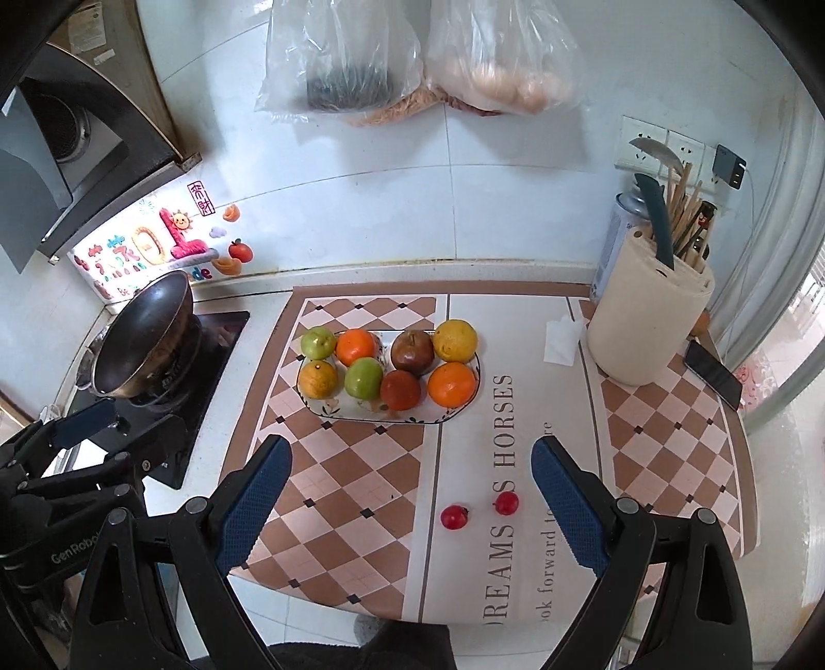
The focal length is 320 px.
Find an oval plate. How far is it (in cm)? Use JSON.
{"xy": [330, 413], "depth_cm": 44.2}
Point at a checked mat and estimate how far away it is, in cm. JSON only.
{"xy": [361, 474], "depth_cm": 40.3}
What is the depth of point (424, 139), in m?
0.39
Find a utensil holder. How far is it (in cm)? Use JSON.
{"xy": [647, 330], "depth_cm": 33.3}
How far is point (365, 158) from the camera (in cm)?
42.2
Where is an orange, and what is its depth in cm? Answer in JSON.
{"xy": [451, 384], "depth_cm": 40.4}
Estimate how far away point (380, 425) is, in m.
0.45
